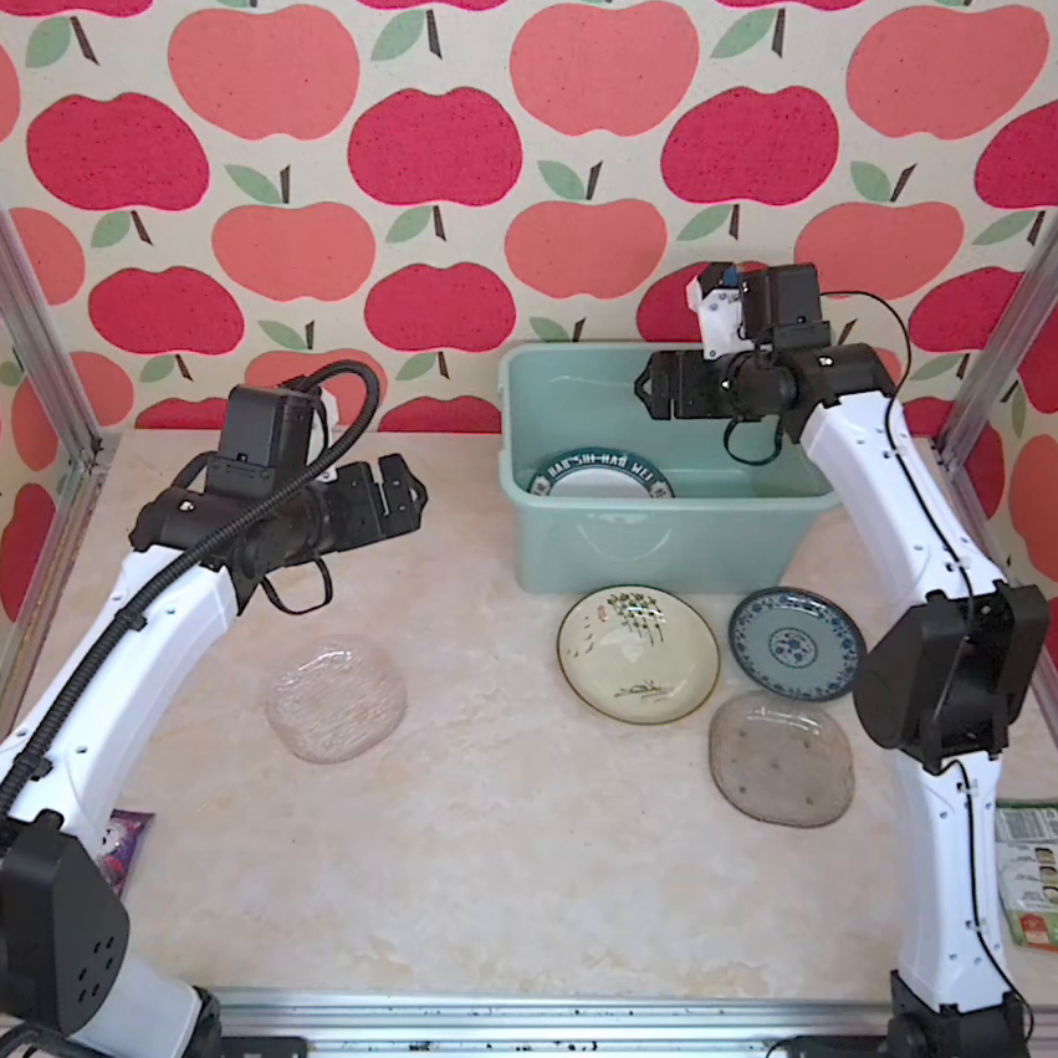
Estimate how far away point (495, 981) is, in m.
0.81
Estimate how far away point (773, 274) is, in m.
0.75
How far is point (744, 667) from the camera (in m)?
1.00
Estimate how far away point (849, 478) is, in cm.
67.1
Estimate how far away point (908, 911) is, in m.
0.68
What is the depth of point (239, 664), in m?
1.03
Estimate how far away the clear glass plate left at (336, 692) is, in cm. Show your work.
Endpoints: (288, 644), (384, 740)
Physical size ≈ 15.3 cm
Size in the image = sqrt((384 - 288)^2 + (740 - 644)^2) = 136 px
Focal length ≈ 910 px
Distance = focal length * physical size / size in the image = 910 * 15.3 / 136 = 102.4 cm
